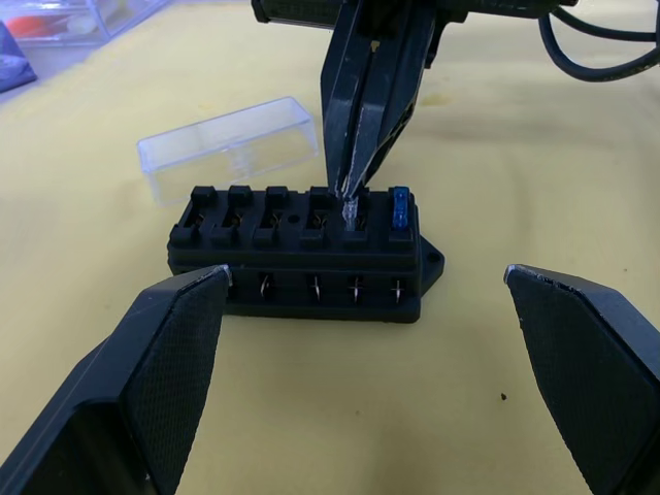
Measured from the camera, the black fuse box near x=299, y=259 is 14.0cm away.
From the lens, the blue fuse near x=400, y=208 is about 14.1cm away.
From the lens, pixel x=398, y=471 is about 10.9cm away.
